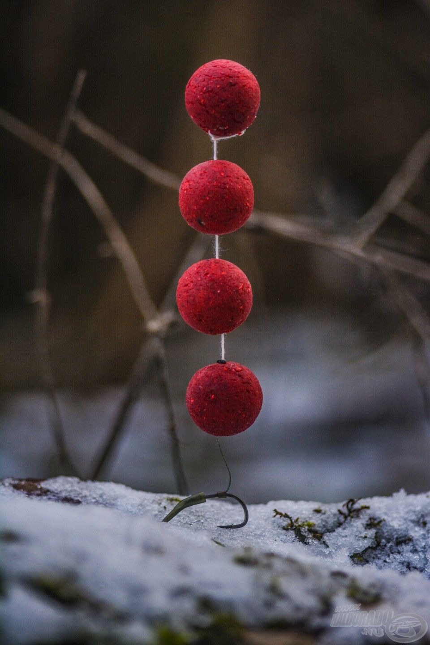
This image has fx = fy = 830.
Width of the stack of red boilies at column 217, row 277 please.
about 2.3 cm
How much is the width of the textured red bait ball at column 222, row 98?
about 2.0 cm
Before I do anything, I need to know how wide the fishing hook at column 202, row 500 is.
about 0.9 cm
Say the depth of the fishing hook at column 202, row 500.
about 22.1 cm
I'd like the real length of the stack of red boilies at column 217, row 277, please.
about 9.9 cm
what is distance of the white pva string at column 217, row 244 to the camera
about 23.1 cm
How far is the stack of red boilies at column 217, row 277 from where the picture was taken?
about 21.8 cm
